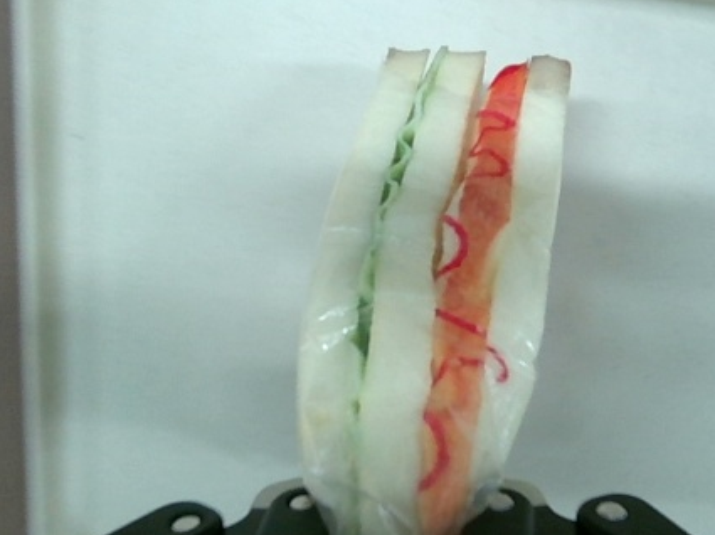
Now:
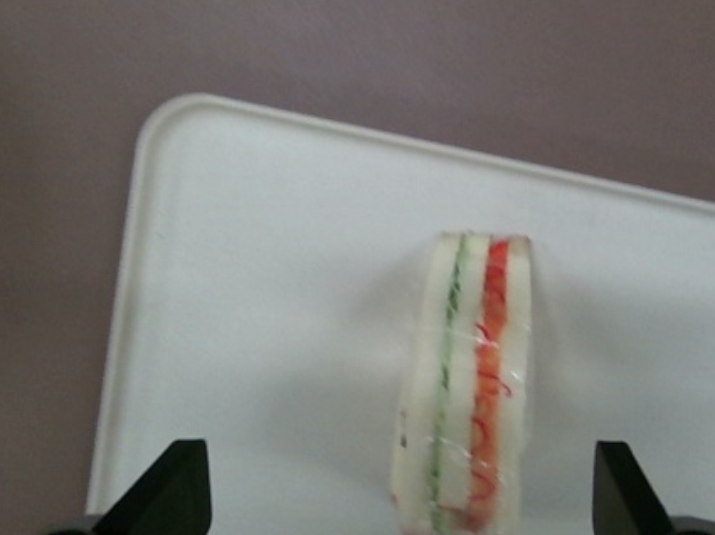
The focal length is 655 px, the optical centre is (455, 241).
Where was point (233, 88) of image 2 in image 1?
out of view
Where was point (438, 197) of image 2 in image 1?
[494, 43]
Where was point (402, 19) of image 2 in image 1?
out of view
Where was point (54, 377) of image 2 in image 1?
out of view
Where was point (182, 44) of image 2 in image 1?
out of view
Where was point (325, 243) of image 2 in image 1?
[326, 128]
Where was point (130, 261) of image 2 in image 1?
[36, 178]
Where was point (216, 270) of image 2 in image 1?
[166, 181]
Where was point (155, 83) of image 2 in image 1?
out of view
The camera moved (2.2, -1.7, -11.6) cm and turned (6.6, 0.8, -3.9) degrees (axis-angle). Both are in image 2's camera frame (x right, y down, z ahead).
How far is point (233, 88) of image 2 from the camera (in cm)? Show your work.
Match in image 1: out of view, so can't triangulate
Estimated depth ≈ 33.3 cm
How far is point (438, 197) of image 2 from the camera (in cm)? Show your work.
Match in image 1: (494, 43)
Lens distortion: small
Without the rotation = (494, 43) rotated by (-6.6, -0.8, 3.9) degrees = (494, 126)
Disparity in y = 126 - 197 = -71 px
Pixels from centre = 126 - 241 = -115 px
Depth = (focal length × move down - pixels from centre × move ahead) / disparity = (655 × (-1.7) - (-115) × (-11.6)) / (-71) = (-1113.5 - 1334) / (-71) = -2447.5 / (-71) = 34.5 cm
